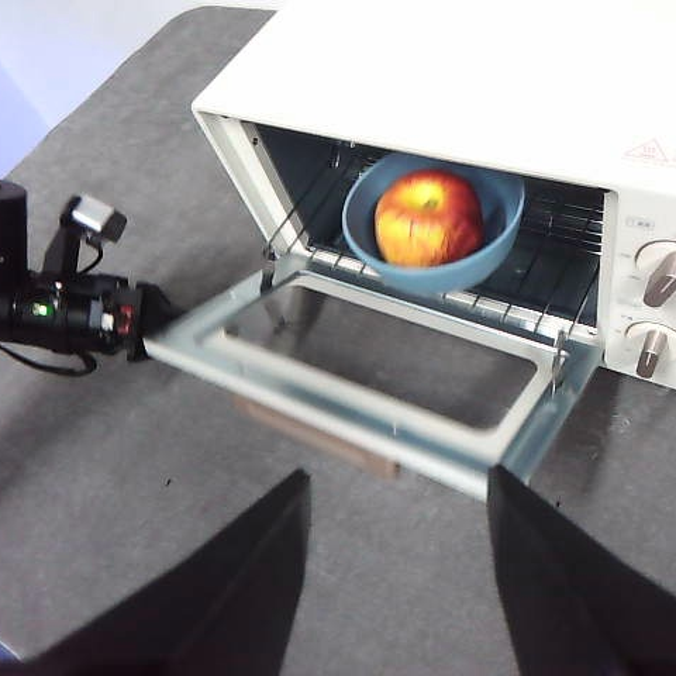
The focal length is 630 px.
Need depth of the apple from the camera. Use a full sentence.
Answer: From where the picture was taken, the apple is about 39.4 centimetres away.
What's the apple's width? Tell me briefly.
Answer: In reality, the apple is 6.8 centimetres wide.
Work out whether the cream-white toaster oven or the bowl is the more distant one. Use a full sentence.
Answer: Between the cream-white toaster oven and the bowl, the one lying at greater depth is the bowl.
